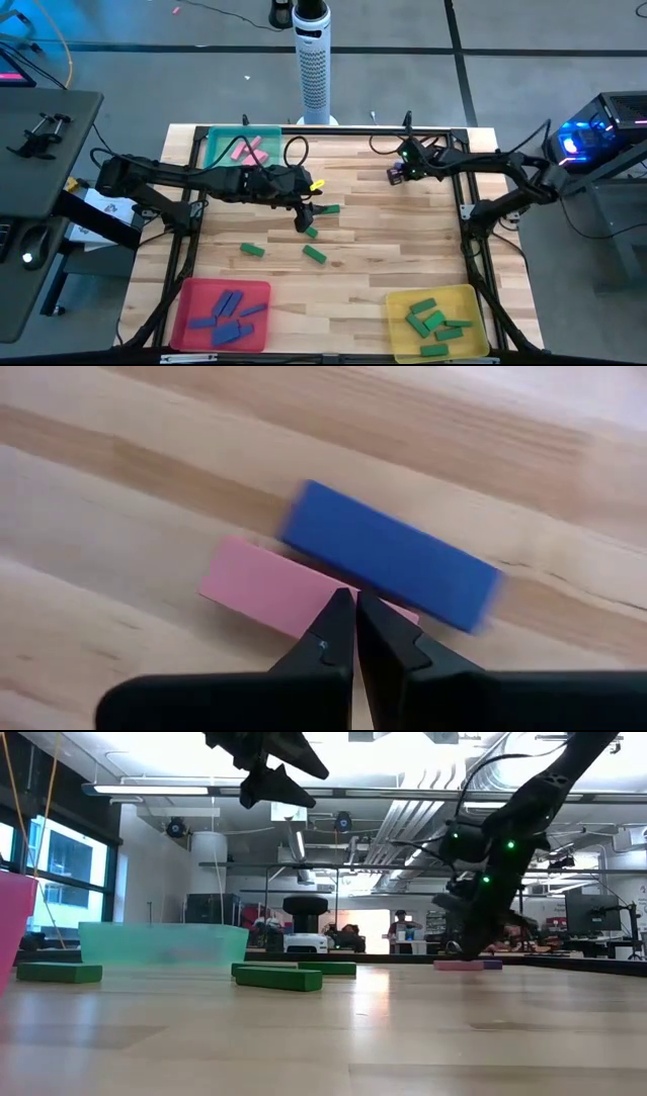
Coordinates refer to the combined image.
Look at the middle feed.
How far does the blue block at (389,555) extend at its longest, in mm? 69 mm
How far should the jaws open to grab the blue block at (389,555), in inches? 0.9 in
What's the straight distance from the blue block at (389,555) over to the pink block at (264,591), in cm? 4.1 cm
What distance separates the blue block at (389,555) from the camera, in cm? 10.5 cm
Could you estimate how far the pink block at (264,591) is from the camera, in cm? 10.5 cm
